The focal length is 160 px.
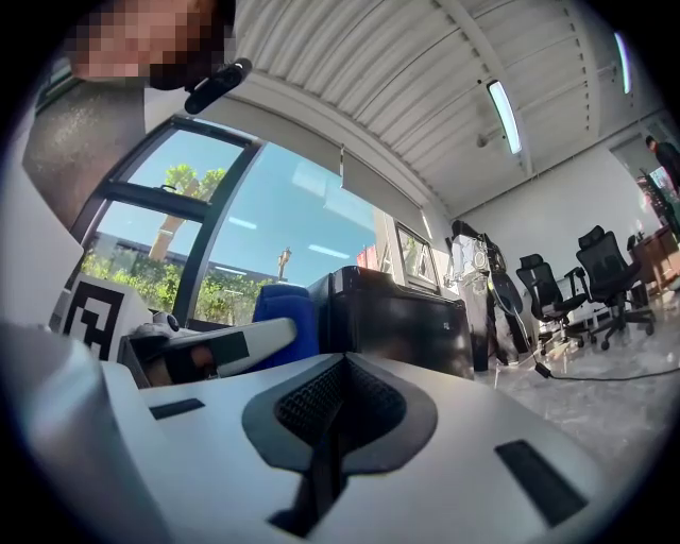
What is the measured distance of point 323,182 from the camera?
1461mm

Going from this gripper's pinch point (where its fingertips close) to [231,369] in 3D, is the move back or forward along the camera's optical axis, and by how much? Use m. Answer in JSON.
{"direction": "back", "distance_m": 0.021}

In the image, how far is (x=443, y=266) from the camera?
2231 mm

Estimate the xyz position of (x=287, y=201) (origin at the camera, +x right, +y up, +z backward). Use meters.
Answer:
(-0.440, 0.572, -1.160)

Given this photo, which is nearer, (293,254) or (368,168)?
(293,254)

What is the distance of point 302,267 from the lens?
1.10 metres

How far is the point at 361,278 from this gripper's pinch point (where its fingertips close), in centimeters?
8.4

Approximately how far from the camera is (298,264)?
1.08m

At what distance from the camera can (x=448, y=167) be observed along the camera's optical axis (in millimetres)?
2169

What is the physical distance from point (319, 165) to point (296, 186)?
36.8cm

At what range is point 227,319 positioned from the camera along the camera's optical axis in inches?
29.19

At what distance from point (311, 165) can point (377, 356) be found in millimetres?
1748

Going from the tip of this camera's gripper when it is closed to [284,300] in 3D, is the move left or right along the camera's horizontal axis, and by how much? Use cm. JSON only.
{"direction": "left", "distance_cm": 4.8}

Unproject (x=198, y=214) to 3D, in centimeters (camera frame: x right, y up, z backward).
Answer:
(-85.8, 35.6, -72.6)

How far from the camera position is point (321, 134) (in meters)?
1.57

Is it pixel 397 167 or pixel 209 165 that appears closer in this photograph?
pixel 209 165

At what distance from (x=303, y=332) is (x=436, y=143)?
300.8 centimetres

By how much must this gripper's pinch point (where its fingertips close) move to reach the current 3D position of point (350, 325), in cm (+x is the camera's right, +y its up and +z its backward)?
(1.3, 0.3, -4.6)

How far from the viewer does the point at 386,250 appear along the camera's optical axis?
5.861 ft

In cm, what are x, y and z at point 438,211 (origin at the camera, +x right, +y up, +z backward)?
(184.9, 122.1, -277.4)

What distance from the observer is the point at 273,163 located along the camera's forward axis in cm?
116.5

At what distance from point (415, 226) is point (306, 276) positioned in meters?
1.92

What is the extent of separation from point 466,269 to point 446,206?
92.61 inches

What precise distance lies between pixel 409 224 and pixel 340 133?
151.3 centimetres

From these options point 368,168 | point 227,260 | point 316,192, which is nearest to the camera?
point 227,260

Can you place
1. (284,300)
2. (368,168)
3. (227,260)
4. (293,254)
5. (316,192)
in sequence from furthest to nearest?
(368,168)
(316,192)
(293,254)
(227,260)
(284,300)

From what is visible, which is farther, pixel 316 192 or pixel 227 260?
pixel 316 192
